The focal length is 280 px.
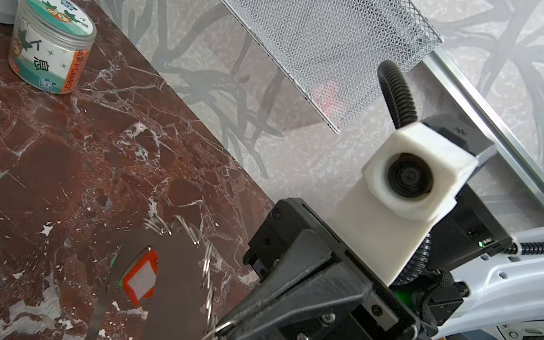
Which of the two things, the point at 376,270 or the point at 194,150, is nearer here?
the point at 376,270

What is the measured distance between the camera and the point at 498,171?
1.977 feet

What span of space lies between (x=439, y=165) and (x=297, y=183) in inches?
22.12

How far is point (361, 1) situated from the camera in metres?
0.541

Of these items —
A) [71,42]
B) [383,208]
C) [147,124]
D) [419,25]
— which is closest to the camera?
[383,208]

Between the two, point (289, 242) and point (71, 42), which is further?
point (71, 42)

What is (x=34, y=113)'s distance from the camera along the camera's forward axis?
1.049 feet

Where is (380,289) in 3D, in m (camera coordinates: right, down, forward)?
(0.060, 0.065, 0.170)

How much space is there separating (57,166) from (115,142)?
0.100 m

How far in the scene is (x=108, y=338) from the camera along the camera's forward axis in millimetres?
235

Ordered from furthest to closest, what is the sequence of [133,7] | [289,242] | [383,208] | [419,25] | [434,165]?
1. [133,7]
2. [419,25]
3. [289,242]
4. [383,208]
5. [434,165]

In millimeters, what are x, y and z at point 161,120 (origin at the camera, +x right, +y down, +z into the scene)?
(-205, -84, 512)

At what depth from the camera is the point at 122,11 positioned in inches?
25.67

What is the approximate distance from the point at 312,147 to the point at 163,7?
43.4 centimetres

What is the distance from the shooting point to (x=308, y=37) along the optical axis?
1.915 feet

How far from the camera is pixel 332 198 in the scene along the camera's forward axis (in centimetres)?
68.5

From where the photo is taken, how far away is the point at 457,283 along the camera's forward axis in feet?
0.912

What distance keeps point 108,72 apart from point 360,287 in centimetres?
51.7

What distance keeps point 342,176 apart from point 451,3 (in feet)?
1.048

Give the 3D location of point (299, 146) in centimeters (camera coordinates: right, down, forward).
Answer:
(5.5, -4.5, 66.5)

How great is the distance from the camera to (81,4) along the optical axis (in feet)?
1.795

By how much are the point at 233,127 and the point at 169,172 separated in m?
0.267

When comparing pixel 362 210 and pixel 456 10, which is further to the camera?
pixel 456 10
